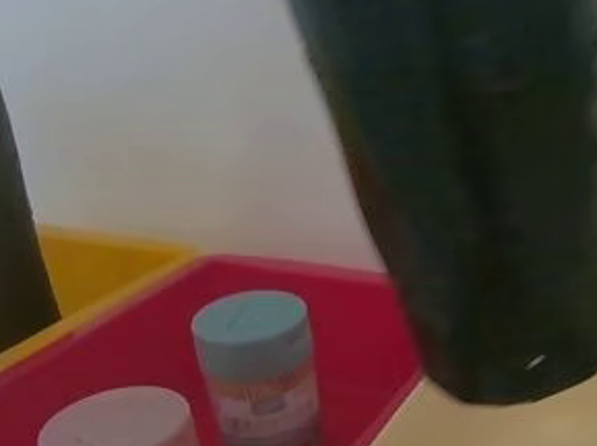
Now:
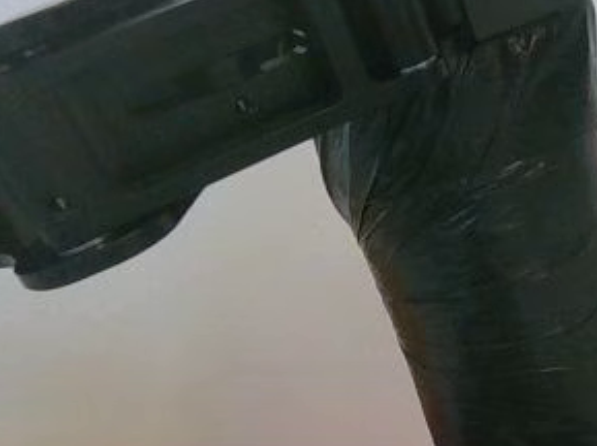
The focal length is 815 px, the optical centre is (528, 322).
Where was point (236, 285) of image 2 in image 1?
[276, 43]
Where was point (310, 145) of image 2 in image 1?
out of view
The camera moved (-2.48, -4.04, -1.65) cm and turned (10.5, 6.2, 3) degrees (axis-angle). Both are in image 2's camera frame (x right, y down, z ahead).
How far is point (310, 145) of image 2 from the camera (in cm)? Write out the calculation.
In image 1: out of view, so can't triangulate
Depth ≈ 41.8 cm
